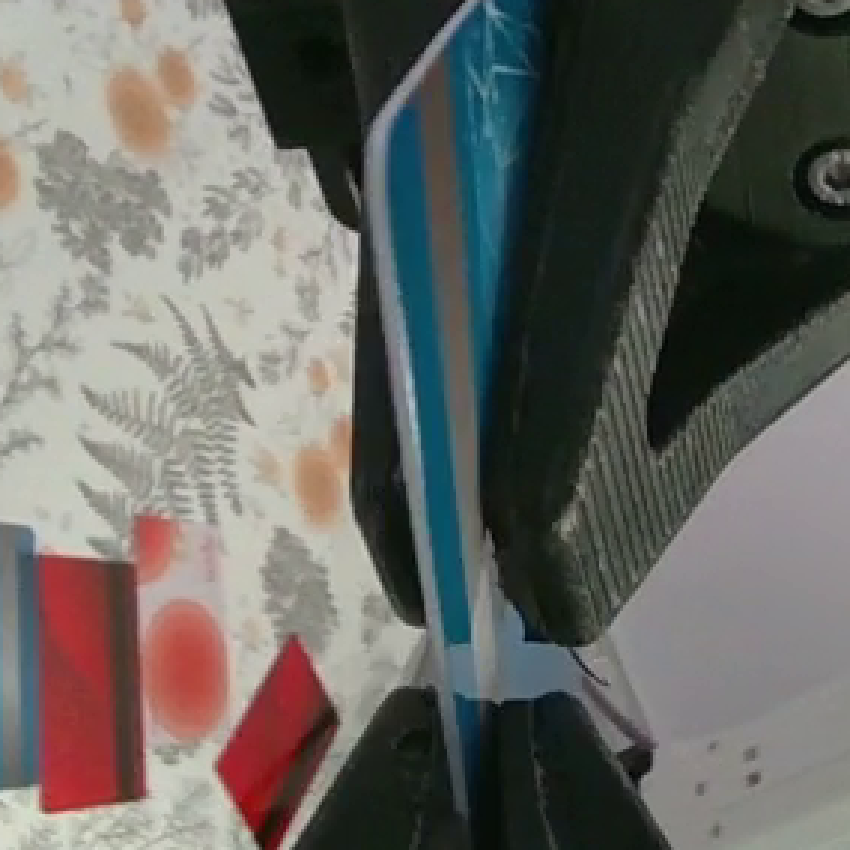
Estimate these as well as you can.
i need the depth for the red card @ 82,586
I need it in cm. No need to be exact. Don't use digits.

forty-six centimetres

Please estimate the real-world length of the red card @ 82,586, taking its longest visible dimension. I need it in cm. No need to be exact. Don't use digits.

eight centimetres

